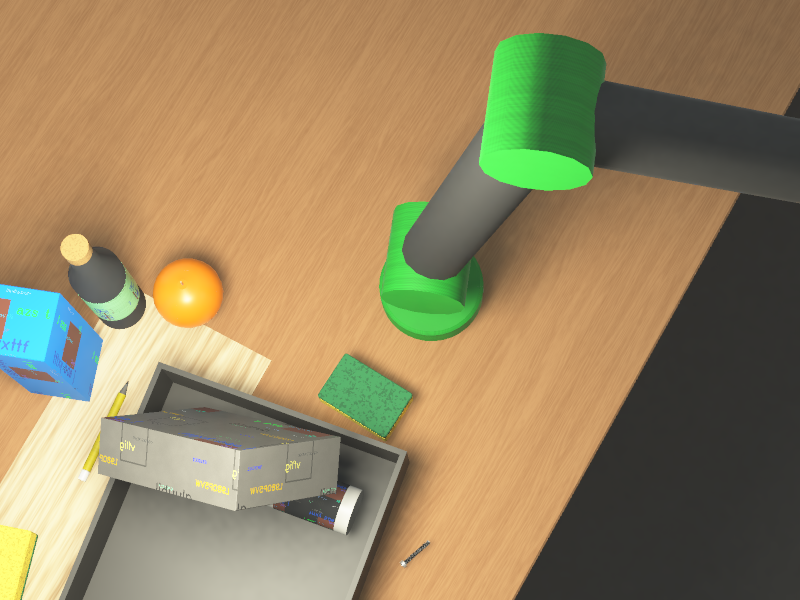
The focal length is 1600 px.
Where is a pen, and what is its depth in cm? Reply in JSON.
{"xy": [95, 447], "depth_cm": 185.6}
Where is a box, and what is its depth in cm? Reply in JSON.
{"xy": [47, 344], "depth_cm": 168.7}
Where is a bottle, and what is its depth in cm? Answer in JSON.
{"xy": [103, 283], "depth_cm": 175.6}
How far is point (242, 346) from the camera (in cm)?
189.1
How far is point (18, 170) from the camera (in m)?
1.965
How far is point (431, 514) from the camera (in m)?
1.830
